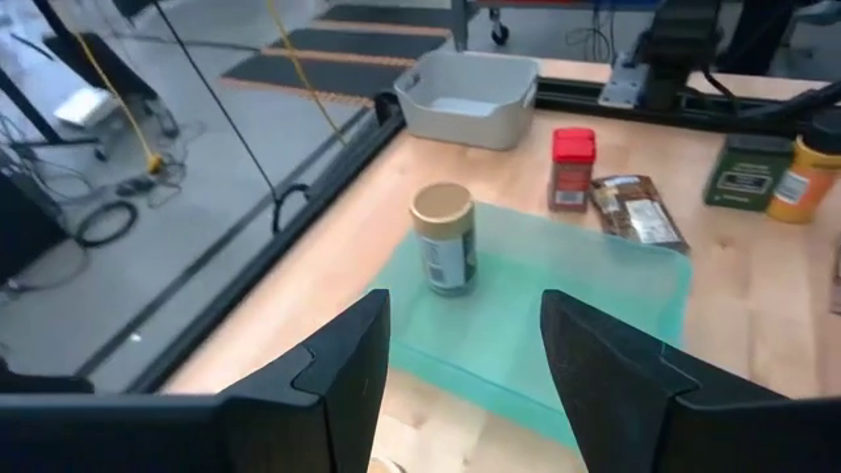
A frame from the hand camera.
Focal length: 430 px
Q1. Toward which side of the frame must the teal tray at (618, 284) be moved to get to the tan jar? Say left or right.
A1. left

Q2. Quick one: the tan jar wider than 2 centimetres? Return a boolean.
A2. true

